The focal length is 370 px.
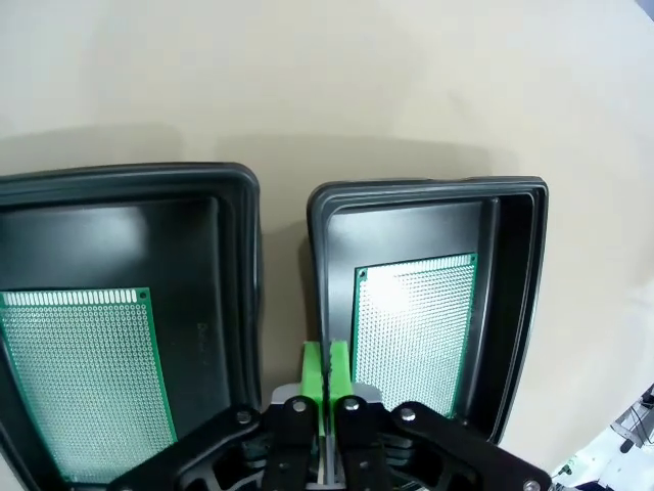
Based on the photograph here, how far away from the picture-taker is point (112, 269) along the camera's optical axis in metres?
0.13

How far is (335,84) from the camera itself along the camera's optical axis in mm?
152

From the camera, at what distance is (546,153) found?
208 mm

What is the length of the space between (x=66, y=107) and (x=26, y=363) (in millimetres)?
115

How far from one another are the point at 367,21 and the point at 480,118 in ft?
0.27

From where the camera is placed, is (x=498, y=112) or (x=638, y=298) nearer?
(x=498, y=112)

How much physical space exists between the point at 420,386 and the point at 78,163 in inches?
7.85

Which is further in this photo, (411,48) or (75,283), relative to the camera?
(411,48)

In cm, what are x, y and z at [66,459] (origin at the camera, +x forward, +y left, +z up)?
(14.0, 14.2, -11.3)

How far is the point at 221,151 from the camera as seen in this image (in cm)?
14.2

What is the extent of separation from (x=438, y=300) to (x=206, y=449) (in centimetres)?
13.1

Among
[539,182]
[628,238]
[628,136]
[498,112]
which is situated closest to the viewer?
[539,182]

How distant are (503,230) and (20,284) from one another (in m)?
0.23

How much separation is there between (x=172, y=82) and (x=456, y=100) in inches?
5.45

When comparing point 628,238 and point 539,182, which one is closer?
point 539,182

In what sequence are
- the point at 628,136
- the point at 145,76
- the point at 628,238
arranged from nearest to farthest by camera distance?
the point at 145,76
the point at 628,136
the point at 628,238

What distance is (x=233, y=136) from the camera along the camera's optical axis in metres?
0.14

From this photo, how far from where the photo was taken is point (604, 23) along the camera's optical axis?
0.21 metres

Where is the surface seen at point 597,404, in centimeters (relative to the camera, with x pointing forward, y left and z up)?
(35.8, -35.1, -20.0)

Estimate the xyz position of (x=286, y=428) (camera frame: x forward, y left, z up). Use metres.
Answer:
(0.097, 0.012, -0.050)

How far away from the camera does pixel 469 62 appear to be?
0.17 meters

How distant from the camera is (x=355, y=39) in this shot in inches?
5.87

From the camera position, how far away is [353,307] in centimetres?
16.3
